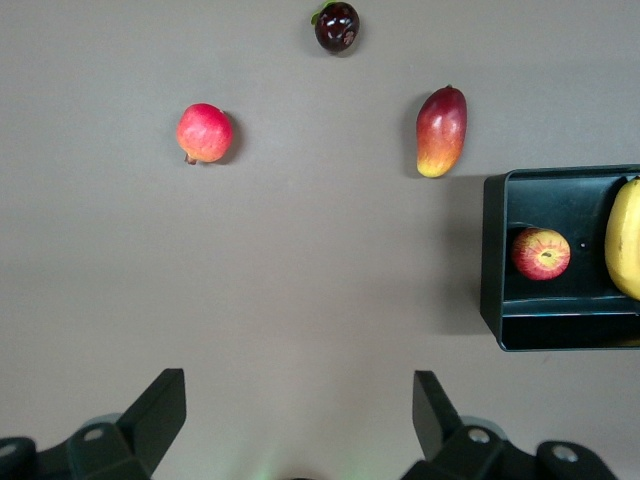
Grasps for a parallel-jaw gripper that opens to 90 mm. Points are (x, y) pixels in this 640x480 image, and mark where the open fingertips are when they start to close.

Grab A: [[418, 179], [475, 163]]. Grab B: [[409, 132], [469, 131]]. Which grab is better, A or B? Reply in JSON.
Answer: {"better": "B", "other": "slips"}

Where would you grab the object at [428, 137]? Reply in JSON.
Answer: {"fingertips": [[409, 134], [470, 130]]}

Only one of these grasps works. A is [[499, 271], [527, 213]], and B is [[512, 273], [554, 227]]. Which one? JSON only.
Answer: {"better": "B", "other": "slips"}

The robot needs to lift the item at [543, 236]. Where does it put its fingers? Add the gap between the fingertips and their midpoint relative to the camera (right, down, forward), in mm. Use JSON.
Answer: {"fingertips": [[520, 280], [551, 224]], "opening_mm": 90, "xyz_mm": [307, 12, 557]}

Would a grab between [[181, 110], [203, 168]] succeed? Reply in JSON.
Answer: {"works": true}

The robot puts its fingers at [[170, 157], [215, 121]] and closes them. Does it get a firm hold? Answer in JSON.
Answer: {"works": false, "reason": "finger_hits_object"}

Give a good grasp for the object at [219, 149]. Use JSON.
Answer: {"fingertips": [[201, 165], [213, 102]]}

